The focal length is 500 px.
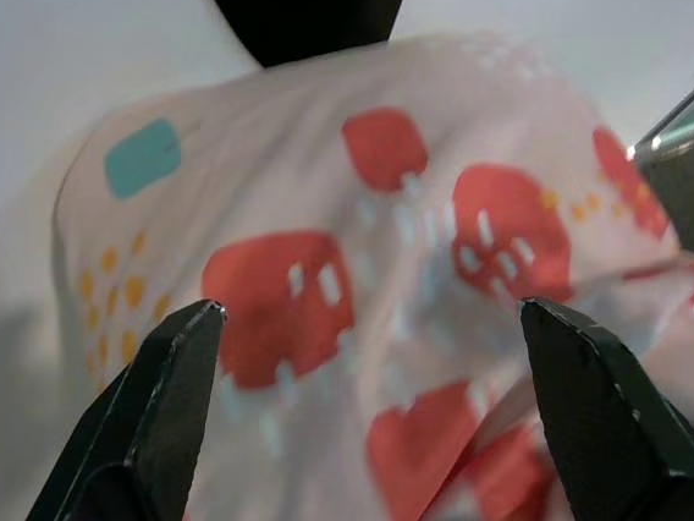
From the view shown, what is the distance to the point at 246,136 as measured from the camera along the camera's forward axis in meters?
0.231

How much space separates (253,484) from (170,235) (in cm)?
10.7

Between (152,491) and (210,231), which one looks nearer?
(152,491)

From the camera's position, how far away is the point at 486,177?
22.0cm

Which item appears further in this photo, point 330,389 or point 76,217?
point 76,217

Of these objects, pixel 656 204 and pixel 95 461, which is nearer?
pixel 95 461

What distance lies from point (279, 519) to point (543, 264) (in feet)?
0.465

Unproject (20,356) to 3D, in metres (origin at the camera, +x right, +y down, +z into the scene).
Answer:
(-0.164, 0.048, 0.246)

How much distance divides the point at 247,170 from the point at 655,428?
7.26 inches

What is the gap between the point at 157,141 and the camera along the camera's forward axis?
0.805 feet

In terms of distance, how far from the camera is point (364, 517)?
0.160m

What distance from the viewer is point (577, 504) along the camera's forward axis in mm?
85

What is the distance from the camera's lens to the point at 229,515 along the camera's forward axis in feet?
0.550

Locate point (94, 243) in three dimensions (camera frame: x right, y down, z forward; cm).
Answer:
(-11.9, -0.8, 23.2)

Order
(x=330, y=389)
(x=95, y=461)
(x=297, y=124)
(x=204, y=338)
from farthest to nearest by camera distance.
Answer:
(x=297, y=124) → (x=330, y=389) → (x=204, y=338) → (x=95, y=461)

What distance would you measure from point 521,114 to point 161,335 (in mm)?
218

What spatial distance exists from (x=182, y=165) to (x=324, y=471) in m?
0.149

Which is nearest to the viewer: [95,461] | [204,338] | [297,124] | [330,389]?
[95,461]

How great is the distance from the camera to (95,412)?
0.237 feet

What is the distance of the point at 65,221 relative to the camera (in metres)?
0.245

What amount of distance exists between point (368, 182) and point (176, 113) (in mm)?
116

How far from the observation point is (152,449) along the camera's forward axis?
72 mm

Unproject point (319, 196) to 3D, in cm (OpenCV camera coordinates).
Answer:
(-1.1, -2.7, 20.8)
